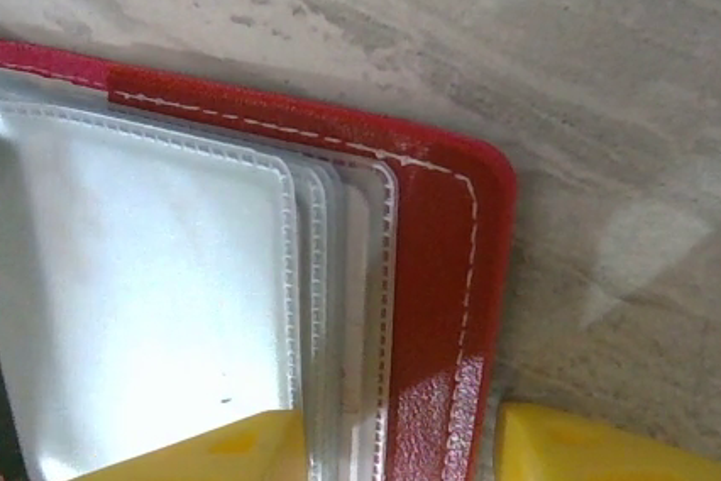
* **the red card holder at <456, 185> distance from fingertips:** 4 centimeters.
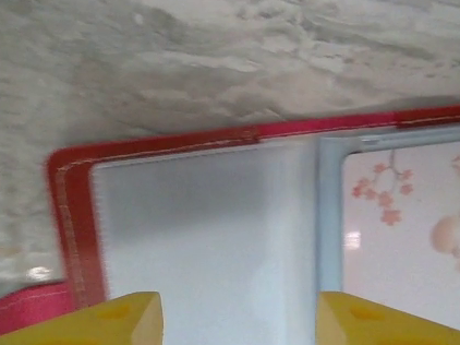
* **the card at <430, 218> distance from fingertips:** 8 centimeters.
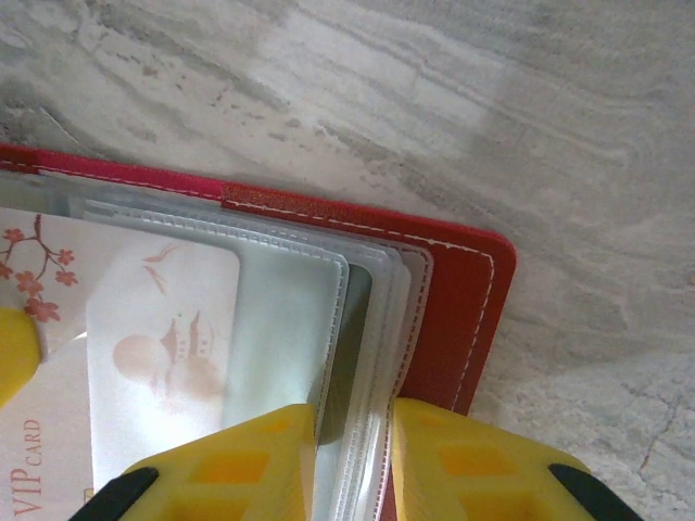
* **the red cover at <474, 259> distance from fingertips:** 4 centimeters.
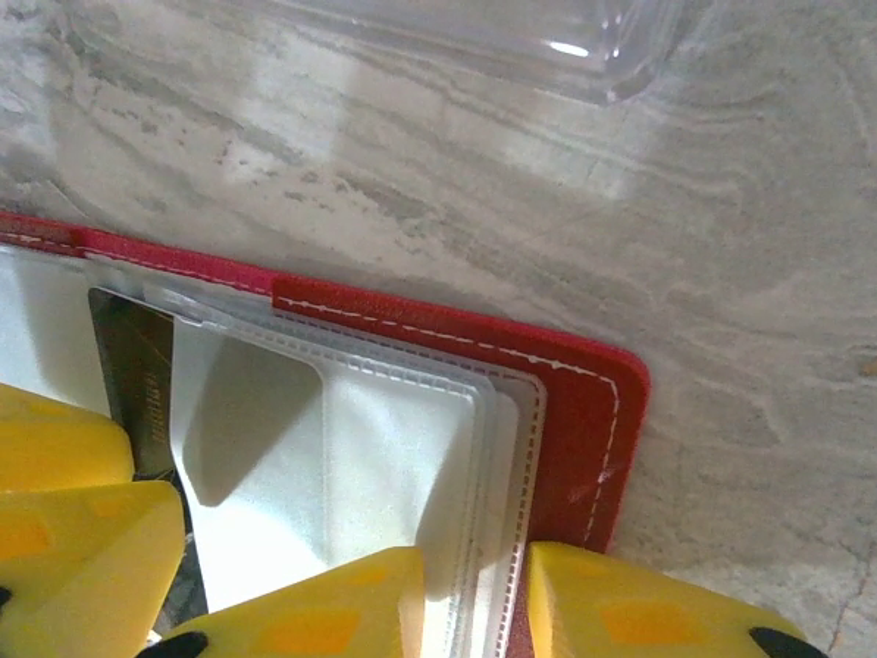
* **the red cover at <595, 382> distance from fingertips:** 4 centimeters.
